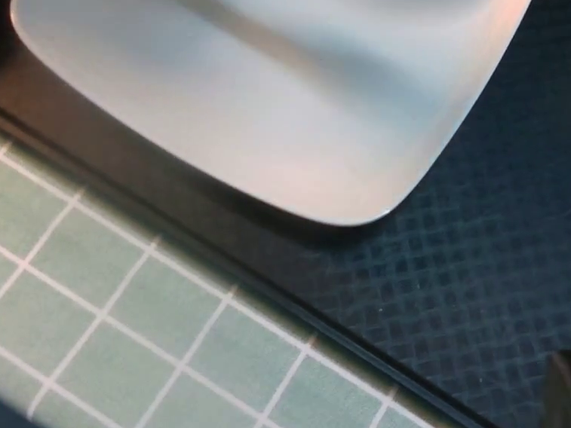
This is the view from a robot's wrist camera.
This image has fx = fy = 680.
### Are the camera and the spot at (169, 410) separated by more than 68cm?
No

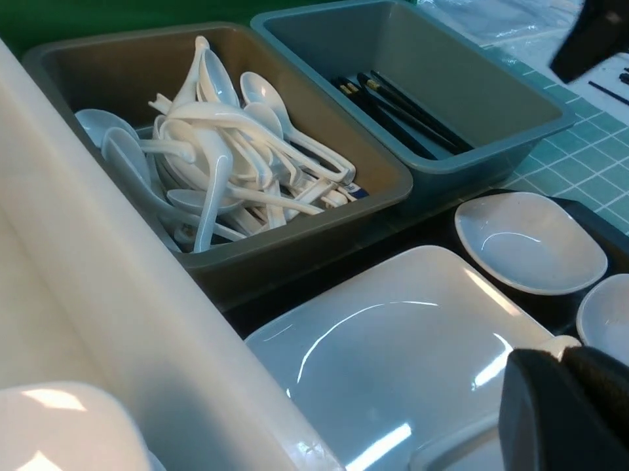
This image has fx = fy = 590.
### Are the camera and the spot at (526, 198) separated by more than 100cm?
No

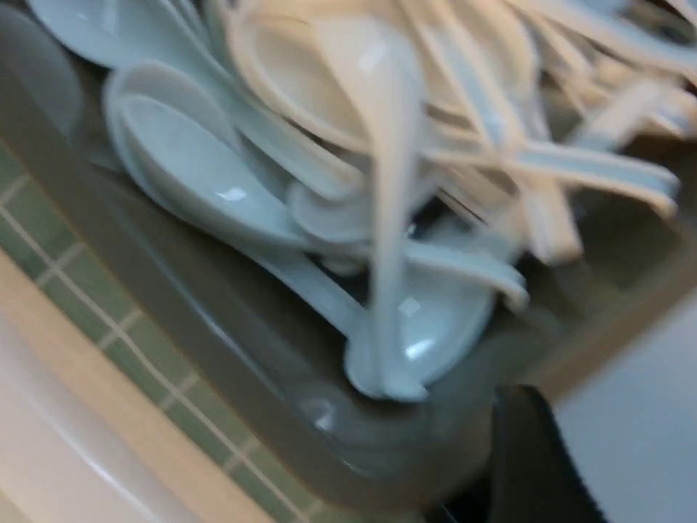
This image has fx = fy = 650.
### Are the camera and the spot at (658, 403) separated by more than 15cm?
Yes

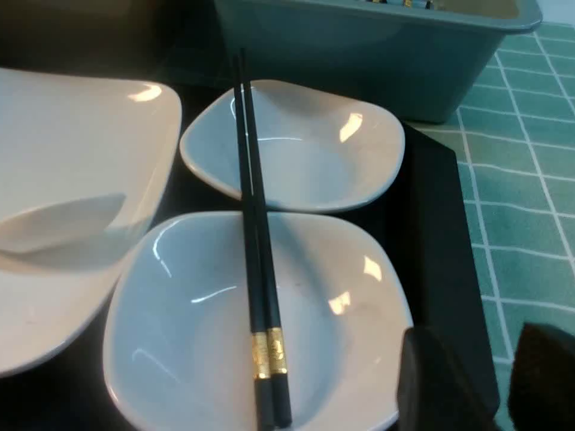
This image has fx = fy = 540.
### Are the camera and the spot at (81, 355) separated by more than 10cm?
Yes

